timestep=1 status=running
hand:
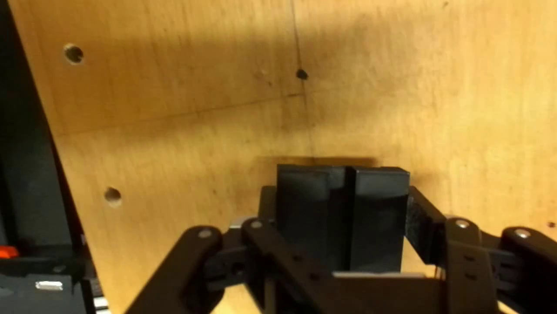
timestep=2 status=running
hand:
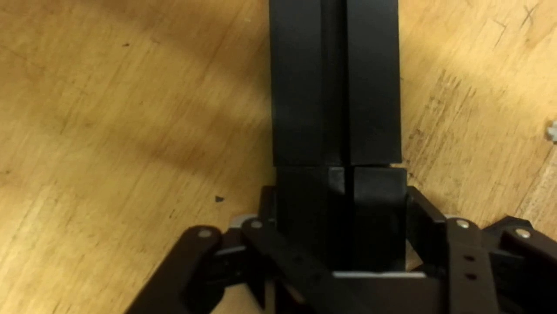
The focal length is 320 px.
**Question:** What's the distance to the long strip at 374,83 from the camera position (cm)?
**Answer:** 16.2cm

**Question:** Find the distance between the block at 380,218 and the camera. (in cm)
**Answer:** 15.7cm

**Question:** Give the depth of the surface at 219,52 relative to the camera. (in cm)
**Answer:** 17.0cm

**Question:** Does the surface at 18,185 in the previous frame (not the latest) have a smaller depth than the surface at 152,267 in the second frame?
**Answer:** No

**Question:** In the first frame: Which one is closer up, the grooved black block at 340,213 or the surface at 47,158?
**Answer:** The grooved black block at 340,213

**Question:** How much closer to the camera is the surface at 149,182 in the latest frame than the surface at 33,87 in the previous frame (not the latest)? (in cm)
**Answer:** 8.1cm

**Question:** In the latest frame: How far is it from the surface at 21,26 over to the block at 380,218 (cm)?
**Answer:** 21.1cm

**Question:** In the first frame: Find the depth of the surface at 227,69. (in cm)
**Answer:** 17.1cm

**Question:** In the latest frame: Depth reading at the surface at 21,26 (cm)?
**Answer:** 16.9cm

